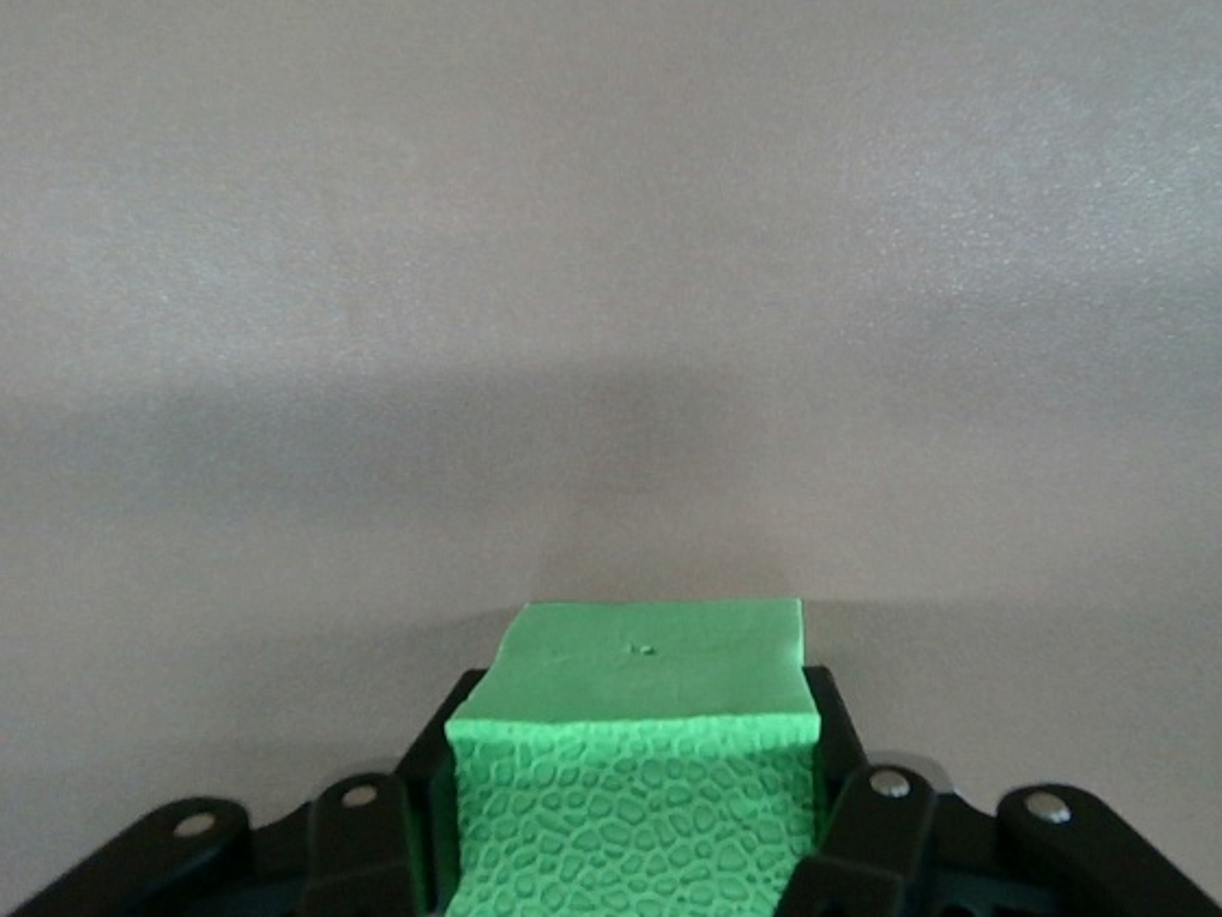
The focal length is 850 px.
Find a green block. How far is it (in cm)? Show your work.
Position in the image: (637, 741)
Opposite edges: (456, 759), (811, 759)
Span in the image = 811 - 456 = 355 px
Physical span ~ 5.4 cm
Distance = focal length * physical span / span in the image = 850 * 5.4 / 355 = 12.9 cm
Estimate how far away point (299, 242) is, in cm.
18.2
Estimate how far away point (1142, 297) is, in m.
0.174
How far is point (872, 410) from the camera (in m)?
0.179
